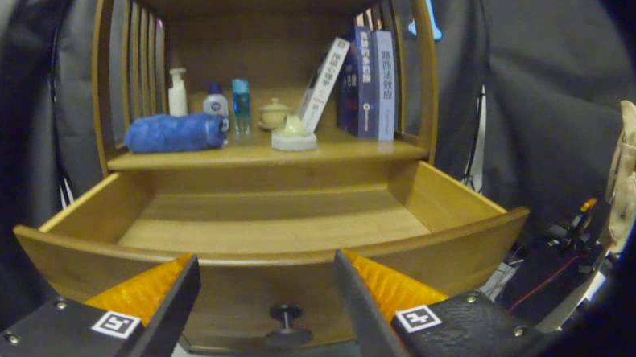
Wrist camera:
- 3D distance between the point at <163, 40> and the point at <457, 182>: 74 centimetres
- camera range to the books at <365, 83>: 50 centimetres
- pixel of the bottles: <216, 103>
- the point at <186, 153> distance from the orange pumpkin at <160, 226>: no orange pumpkin in this image
- closer to camera (the white book at <323, 84> vs the point at <277, 37>): the white book at <323, 84>
